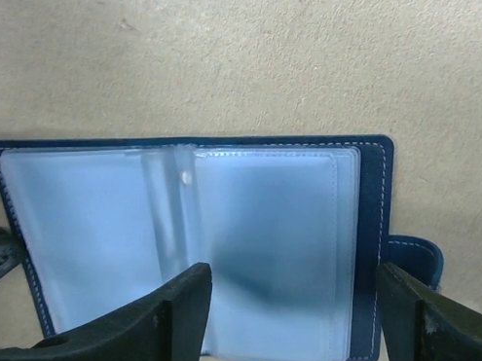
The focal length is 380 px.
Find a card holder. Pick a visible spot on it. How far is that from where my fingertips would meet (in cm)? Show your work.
Where the fingertips would meet: pixel (293, 271), depth ~ 15.0 cm
Card holder: pixel (113, 216), depth ~ 15.4 cm
Ahead = object depth - fingertip depth = 15.4 - 15.0 = 0.4 cm
Right of the fingertips ~ -7.3 cm
Down from the fingertips ~ -2.2 cm
Straight-line distance = sqrt(ahead**2 + right**2 + down**2) = sqrt(0.4**2 + (-7.3)**2 + (-2.2)**2) = 7.6 cm
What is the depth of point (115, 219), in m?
0.155
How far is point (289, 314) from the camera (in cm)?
16.9
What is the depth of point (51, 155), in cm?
14.8
